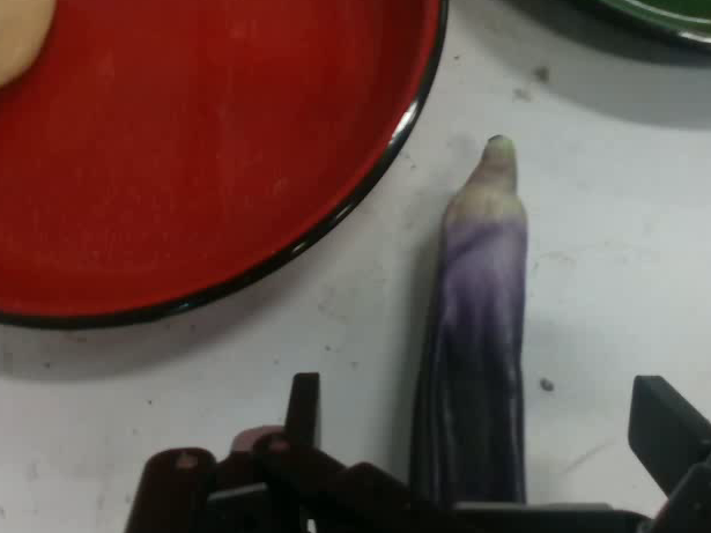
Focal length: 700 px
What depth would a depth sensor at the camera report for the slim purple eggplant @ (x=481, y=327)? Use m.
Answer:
Approximately 0.212 m.
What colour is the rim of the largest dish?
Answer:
Black
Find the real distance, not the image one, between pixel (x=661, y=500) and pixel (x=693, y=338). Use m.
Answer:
Best guess: 0.054 m.
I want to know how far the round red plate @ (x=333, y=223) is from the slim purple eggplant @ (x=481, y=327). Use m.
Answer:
Roughly 0.056 m in a straight line.
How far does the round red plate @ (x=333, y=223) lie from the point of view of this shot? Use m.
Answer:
It's 0.220 m away.
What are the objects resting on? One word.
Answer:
Table
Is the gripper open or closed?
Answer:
The gripper is open.
